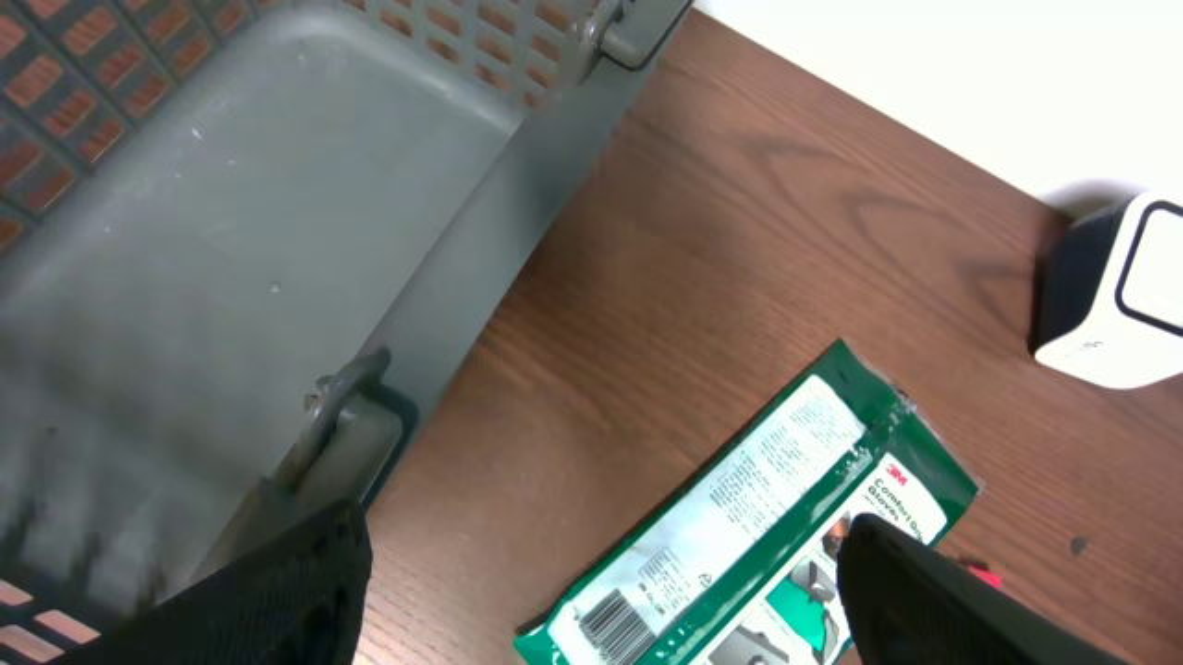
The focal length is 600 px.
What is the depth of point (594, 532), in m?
0.370
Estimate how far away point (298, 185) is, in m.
0.379
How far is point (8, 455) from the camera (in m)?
0.314
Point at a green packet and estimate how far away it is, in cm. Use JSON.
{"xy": [712, 588], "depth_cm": 35.7}
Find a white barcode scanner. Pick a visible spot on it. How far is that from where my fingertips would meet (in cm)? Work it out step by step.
Where the fingertips would meet: at (590, 545), depth: about 9.5 cm
White barcode scanner: at (1111, 313), depth: about 40.9 cm
Forward = object depth - fingertip depth = 40.9 - 9.5 = 31.4 cm
Right of the fingertips: about 35.6 cm
Down from the fingertips: about -4.7 cm
Distance = sqrt(forward^2 + right^2 + down^2) = sqrt(31.4^2 + 35.6^2 + (-4.7)^2) = 47.7 cm
